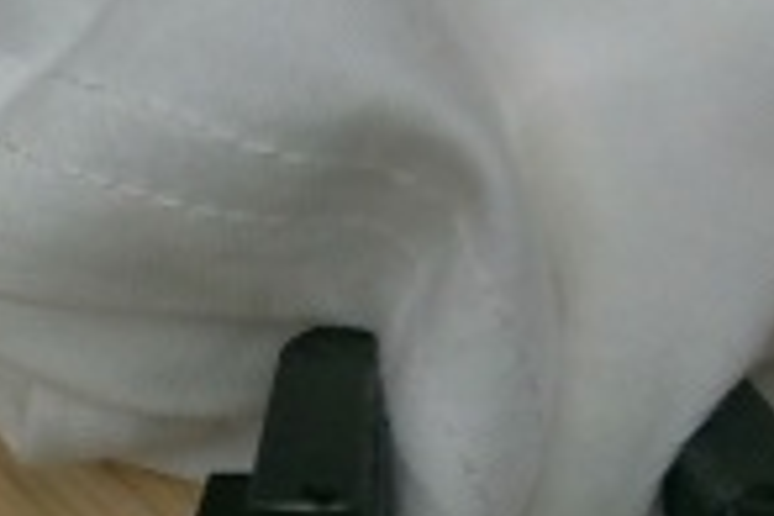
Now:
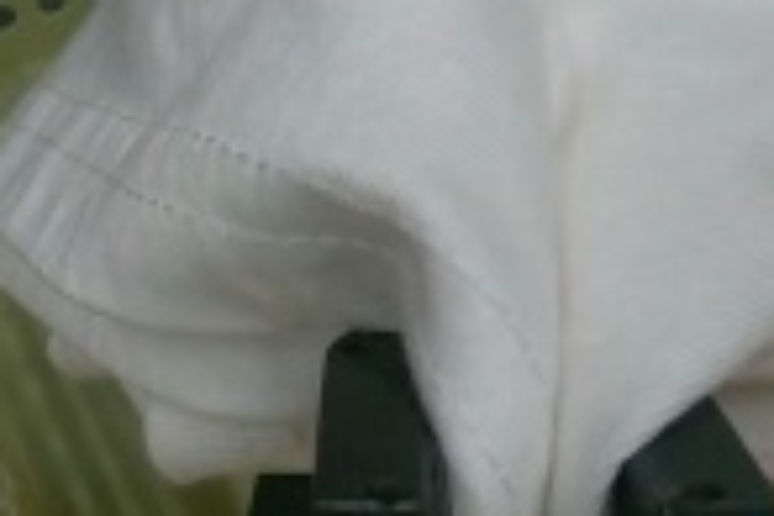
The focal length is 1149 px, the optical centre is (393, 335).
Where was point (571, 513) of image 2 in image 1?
moved
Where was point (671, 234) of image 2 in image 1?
moved
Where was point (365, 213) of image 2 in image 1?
moved
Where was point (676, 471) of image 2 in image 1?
on the gripper
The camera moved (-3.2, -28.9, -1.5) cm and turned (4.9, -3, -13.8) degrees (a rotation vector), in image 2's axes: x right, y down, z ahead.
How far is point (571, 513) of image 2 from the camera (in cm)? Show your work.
In image 1: it moved, so can't triangulate
Estimated depth ≈ 8.8 cm
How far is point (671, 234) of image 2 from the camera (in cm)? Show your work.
In image 1: it moved, so can't triangulate
Estimated depth ≈ 9.5 cm
